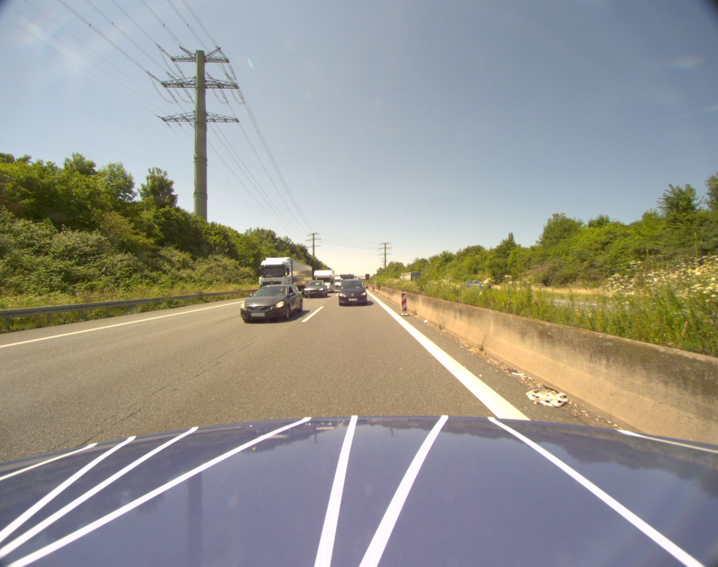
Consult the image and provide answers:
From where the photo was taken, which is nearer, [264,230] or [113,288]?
[113,288]

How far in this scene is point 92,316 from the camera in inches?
509

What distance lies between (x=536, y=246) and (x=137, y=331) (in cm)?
5233

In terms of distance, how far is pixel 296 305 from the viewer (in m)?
12.4

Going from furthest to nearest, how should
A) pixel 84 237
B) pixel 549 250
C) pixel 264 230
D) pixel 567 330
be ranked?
pixel 264 230, pixel 549 250, pixel 84 237, pixel 567 330

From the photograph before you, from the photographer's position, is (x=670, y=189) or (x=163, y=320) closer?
(x=163, y=320)

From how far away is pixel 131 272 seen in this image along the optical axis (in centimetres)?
2001

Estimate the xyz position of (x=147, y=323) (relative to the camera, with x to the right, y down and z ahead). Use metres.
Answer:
(-9.26, 1.76, 11.48)

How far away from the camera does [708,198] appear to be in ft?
78.6

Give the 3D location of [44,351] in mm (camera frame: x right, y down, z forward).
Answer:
(-8258, 1796, 6871)

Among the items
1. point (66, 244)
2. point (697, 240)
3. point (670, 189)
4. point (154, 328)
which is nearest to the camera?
point (154, 328)

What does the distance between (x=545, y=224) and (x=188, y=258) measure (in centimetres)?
6344

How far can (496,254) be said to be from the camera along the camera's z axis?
52.2m

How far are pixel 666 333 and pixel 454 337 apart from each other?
4227 mm

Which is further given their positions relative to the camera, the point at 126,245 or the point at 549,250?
the point at 549,250

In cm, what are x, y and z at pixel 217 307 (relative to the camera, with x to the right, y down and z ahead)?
(-990, 167, 1844)

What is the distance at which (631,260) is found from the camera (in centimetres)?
2538

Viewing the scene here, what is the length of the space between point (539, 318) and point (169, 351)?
832cm

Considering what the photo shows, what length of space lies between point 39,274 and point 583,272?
45362 millimetres

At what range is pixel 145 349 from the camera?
6939 millimetres

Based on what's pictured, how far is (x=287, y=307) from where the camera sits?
10.8 metres

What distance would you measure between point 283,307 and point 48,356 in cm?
619

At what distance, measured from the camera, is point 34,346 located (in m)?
7.51
